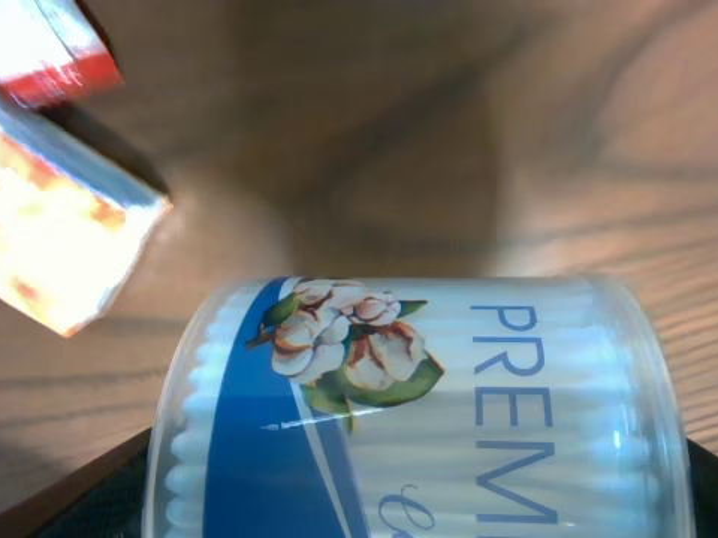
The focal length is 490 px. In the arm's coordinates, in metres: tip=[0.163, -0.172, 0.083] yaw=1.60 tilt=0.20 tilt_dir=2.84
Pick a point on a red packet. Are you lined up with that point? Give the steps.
Red packet: at (44, 53)
Where the gripper would land: (386, 293)
Gap right in the image ≈ -0.106 m
Gap up in the image ≈ 0.082 m
Image right, in the arm's axes = (cos(yaw), sin(yaw)) = (cos(1.60), sin(1.60)) = (-0.029, 1.000)
Image up, in the arm's axes = (-sin(yaw), cos(yaw)) = (-1.000, -0.029)
Move = gap right × image right + gap up × image up = -0.106 × (-0.029, 1.000) + 0.082 × (-1.000, -0.029) = (-0.079, -0.108) m
Goal = tip + move = (0.163, -0.172) + (-0.079, -0.108) = (0.084, -0.280) m
Length of the move = √((-0.079)² + (-0.108)²) = 0.134 m
Lined up (within 0.02 m)? 0.134 ≥ 0.02, so no
